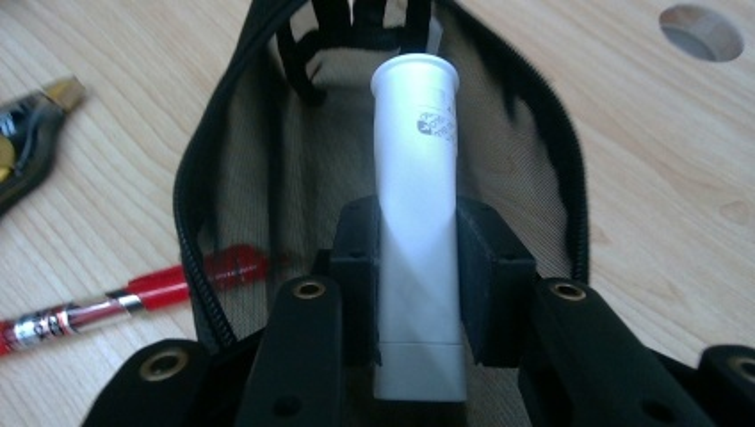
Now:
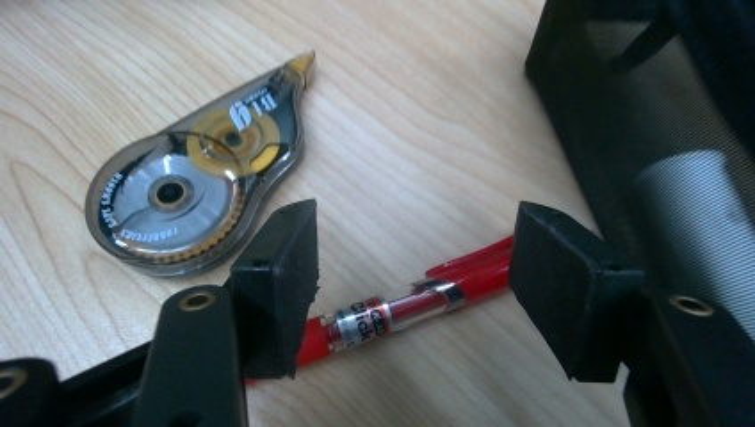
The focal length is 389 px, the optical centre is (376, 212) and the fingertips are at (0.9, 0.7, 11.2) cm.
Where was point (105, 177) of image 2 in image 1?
out of view
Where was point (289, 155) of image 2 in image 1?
[17, 177]
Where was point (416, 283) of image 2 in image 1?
[108, 292]
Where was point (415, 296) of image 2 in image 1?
[97, 306]
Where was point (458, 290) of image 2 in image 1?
[140, 302]
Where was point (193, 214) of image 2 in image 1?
out of view
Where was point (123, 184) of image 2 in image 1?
out of view
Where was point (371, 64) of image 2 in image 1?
[146, 86]
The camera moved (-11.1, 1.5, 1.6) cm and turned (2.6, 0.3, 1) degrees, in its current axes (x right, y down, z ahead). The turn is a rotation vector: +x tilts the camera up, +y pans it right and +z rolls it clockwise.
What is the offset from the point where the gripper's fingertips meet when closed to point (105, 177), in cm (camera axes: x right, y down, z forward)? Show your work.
Same point in image 1: out of view, so can't triangulate
Depth by eye ≈ 11.9 cm
Right of the camera = (x - centre x) × depth / focal length = (105 - 376) × 11.9 / 389 = -8.3 cm
Down from the camera = (y - centre y) × depth / focal length = (177 - 212) × 11.9 / 389 = -1.1 cm
From the fingertips = (right, down, depth) - fingertips = (-8.3, -1.1, 11.9) - (0.9, 0.7, 11.2) = (-9.2, -1.8, 0.7) cm
Between the fingers? no
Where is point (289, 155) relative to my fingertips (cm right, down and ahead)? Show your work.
Same point in image 1: (17, 177)
Lens distortion: small
Without the rotation = (17, 177) rotated by (-2.6, -0.3, -1) degrees = (14, 201)
Shift in x = 14 - 289 = -275 px
Pixels from centre = 14 - 376 = -362 px
Depth = (focal length × move right - pixels from centre × move ahead) / shift = (389 × (-11.1) - (-362) × 1.6) / (-275) = (-4317.9 - (-579.2)) / (-275) = -3738.7 / (-275) = 13.6 cm
Right of the camera = (x - centre x) × depth / focal length = (289 - 376) × 13.6 / 389 = -3.0 cm
Down from the camera = (y - centre y) × depth / focal length = (155 - 212) × 13.6 / 389 = -2.0 cm
From the fingertips = (right, down, depth) - fingertips = (-3.0, -2.0, 13.6) - (0.9, 0.7, 11.2) = (-3.9, -2.7, 2.4) cm
Between the fingers? no
